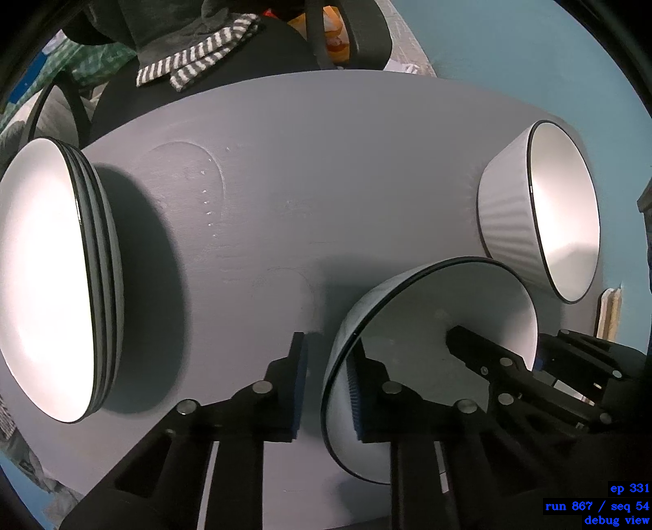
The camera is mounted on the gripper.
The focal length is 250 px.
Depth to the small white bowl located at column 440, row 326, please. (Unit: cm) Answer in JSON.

{"result_cm": 12.9}

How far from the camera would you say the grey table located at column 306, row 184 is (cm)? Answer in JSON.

{"result_cm": 12.3}

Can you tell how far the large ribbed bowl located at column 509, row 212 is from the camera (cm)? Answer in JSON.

{"result_cm": 9.9}

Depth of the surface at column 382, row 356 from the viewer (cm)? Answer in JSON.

{"result_cm": 13.2}

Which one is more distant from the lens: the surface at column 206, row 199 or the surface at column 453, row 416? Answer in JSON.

{"result": "surface at column 206, row 199"}

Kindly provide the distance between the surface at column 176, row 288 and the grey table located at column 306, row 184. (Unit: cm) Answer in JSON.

{"result_cm": 8.9}

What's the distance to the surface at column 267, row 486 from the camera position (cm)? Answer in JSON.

{"result_cm": 13.9}

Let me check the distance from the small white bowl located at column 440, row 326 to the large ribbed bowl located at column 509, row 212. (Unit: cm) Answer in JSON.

{"result_cm": 7.4}

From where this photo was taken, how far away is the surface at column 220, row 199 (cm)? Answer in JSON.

{"result_cm": 11.7}

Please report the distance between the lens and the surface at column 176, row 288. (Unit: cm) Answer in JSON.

{"result_cm": 11.8}

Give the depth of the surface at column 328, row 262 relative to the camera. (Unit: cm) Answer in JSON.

{"result_cm": 12.8}

